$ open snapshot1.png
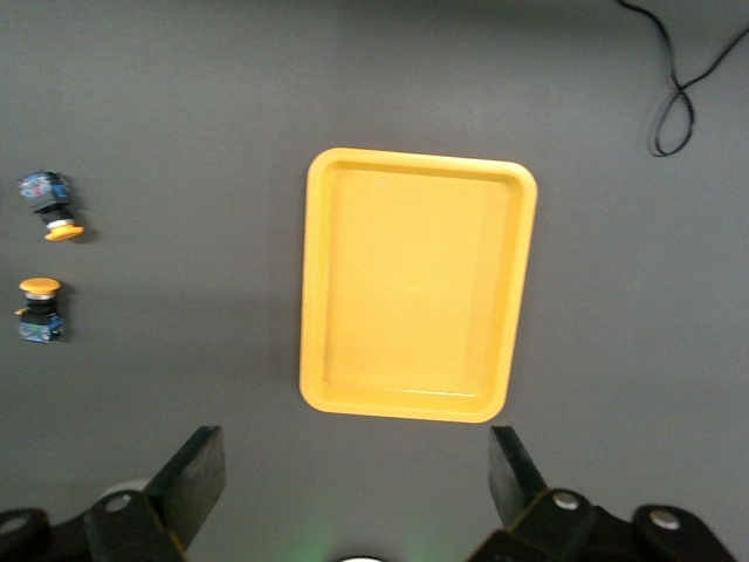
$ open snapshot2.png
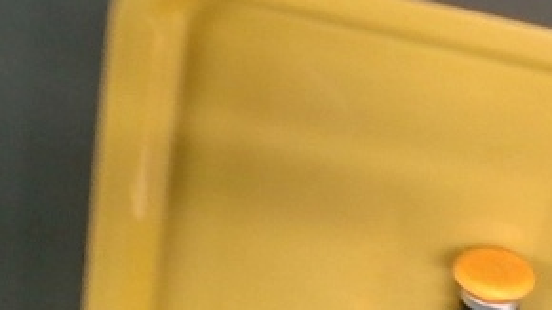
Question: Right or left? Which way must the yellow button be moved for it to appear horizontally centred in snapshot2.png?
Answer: left

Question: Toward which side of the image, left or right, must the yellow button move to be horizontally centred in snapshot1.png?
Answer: right

